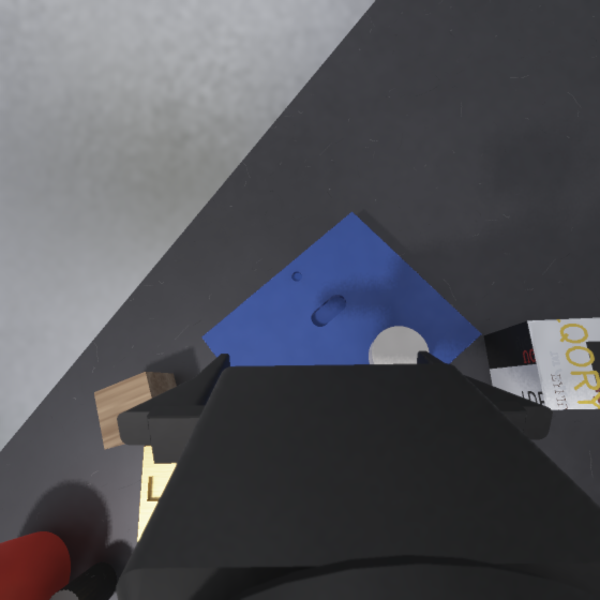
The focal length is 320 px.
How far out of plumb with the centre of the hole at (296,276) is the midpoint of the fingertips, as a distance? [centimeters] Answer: 7.1
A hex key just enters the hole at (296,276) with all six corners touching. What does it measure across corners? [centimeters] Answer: 0.8
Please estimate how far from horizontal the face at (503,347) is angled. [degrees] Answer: 90
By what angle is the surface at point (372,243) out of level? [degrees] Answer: 0
